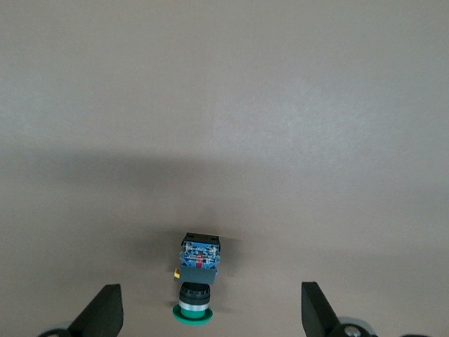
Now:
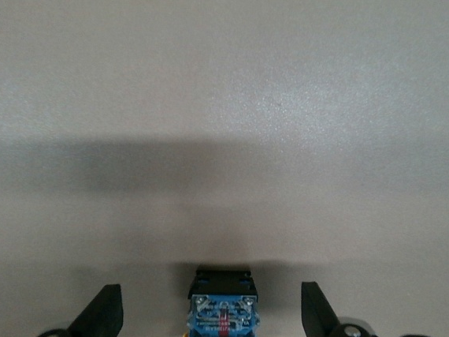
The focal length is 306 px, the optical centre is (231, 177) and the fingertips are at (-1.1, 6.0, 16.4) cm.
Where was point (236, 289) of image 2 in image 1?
[208, 241]
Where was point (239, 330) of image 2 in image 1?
[208, 263]
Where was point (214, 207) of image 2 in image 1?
[199, 196]
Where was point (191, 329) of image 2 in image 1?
[181, 260]
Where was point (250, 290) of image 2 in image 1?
[216, 242]
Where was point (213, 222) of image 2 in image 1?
[198, 204]
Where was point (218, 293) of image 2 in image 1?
[198, 242]
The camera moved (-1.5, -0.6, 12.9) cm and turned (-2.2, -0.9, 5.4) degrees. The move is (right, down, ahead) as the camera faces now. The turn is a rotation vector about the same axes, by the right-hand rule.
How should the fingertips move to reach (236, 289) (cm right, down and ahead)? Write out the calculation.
Same point in image 1: (208, 241)
Lens distortion: small
Without the rotation = (208, 241) rotated by (2.2, 0.9, -5.4) degrees = (218, 230)
Parallax in y = 230 - 289 = -59 px
Pixels from centre = 230 - 177 = 53 px
Depth = (focal length * move down - pixels from centre * move ahead) / parallax = (306 * (-0.6) - 53 * 12.9) / (-59) = (-183.6 - 683.7) / (-59) = -867.3 / (-59) = 14.7 cm
Right of the camera = (x - centre x) * depth / focal length = (236 - 231) * 14.7 / 306 = 0.2 cm
Down from the camera = (y - centre y) * depth / focal length = (289 - 177) * 14.7 / 306 = 5.4 cm
From the fingertips = (right, down, depth) - fingertips = (0.2, 5.4, 14.7) - (-1.1, 6.0, 16.4) = (1.3, -0.6, -1.7) cm
Between the fingers? yes
